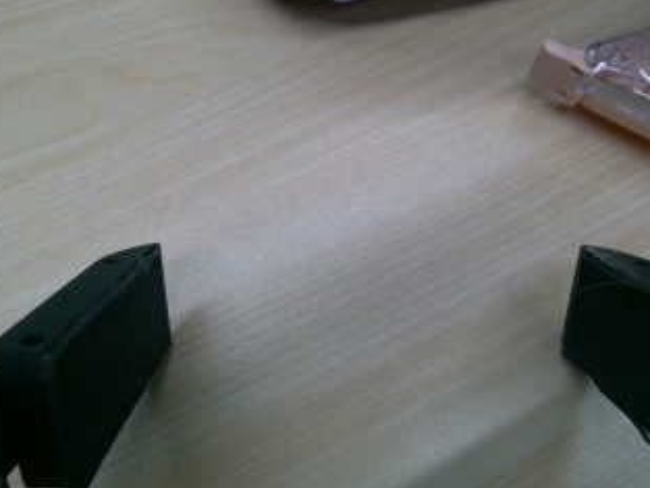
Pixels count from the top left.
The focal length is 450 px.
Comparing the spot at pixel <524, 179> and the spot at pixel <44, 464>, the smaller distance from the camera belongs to the spot at pixel <44, 464>.
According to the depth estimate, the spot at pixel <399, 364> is 4.0 inches from the camera.
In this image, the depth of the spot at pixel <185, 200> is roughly 4.8 inches.
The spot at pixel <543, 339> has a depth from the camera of 4.0 inches.
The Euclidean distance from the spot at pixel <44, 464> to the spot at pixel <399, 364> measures 2.7 inches.
